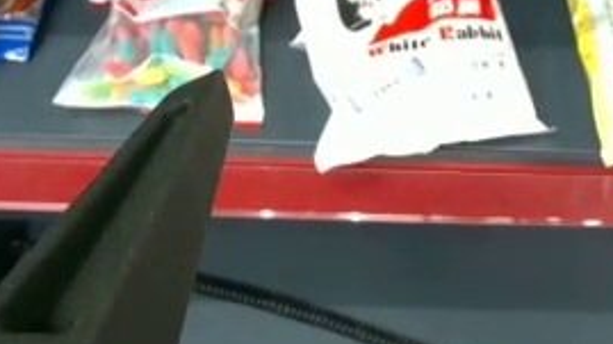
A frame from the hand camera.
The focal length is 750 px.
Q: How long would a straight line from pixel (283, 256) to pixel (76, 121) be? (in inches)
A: ~13.5 inches.
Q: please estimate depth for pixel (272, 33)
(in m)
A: ~0.453 metres.
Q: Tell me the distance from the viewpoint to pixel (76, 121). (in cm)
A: ~43.3 centimetres.
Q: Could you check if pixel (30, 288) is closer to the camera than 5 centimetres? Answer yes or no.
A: No.
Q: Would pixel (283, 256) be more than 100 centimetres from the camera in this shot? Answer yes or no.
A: No.
